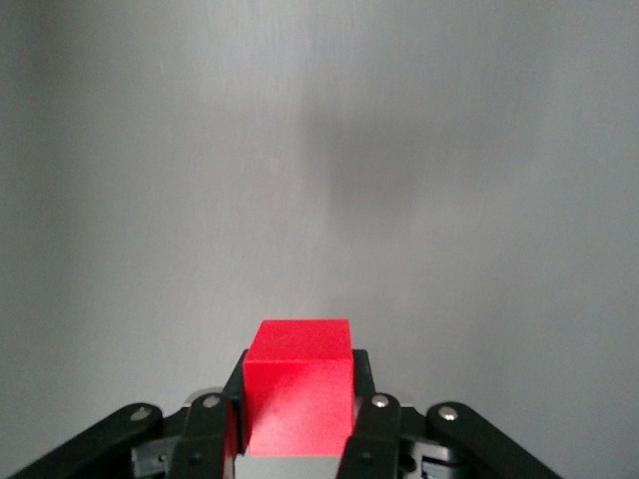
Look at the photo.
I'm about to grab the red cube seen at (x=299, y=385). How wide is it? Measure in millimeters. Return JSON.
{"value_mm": 35}
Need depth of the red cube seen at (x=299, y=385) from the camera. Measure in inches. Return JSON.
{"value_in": 4.8}
